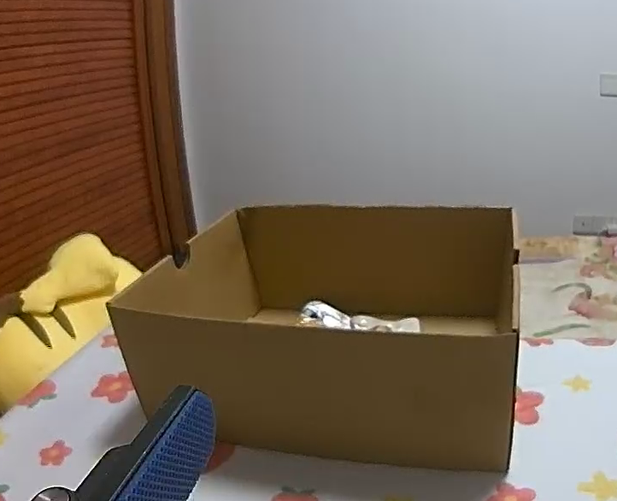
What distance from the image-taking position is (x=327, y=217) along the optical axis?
55.5cm

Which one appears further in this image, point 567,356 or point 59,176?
point 59,176

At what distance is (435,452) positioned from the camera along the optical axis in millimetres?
341

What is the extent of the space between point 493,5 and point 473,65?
263 mm

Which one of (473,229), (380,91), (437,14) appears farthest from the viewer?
(380,91)

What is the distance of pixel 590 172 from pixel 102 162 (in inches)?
71.94

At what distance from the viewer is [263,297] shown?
2.022 feet

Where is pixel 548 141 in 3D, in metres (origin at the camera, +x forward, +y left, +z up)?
(1.956, -0.966, 0.452)

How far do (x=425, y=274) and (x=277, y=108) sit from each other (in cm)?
190.1

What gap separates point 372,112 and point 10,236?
1.594 meters

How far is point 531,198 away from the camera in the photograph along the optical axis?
2.072 metres

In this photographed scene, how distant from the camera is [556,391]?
39.9 centimetres

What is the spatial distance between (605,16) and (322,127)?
50.75 inches

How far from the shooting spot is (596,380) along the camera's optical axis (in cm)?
40.1

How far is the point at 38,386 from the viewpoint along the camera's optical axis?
1.677 feet

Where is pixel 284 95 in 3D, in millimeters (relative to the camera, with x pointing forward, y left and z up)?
(2268, 124, 680)

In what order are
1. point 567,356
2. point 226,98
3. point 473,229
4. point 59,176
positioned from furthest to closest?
point 226,98
point 59,176
point 473,229
point 567,356

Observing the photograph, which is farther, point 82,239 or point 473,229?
point 82,239

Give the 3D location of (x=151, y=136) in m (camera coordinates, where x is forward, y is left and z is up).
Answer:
(1.389, 0.442, 0.306)

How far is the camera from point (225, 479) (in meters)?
0.372

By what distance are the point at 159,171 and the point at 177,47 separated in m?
1.206

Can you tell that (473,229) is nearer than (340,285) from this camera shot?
Yes

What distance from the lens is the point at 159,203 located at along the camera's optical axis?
1449mm
